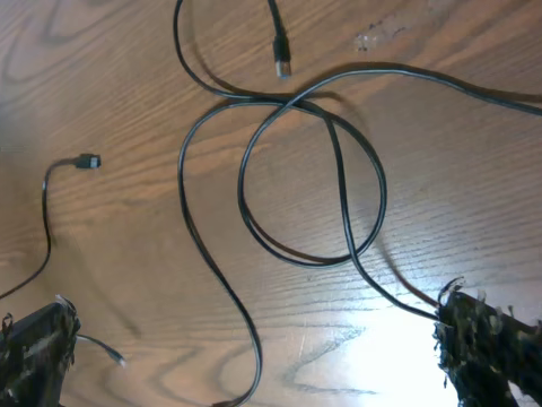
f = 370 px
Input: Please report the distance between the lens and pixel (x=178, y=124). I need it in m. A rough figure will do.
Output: 0.38 m
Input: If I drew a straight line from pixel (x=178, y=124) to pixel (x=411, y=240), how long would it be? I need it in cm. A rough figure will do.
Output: 25 cm
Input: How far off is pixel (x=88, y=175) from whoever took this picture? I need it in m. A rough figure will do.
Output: 0.45 m
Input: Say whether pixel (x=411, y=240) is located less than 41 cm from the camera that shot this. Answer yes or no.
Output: yes
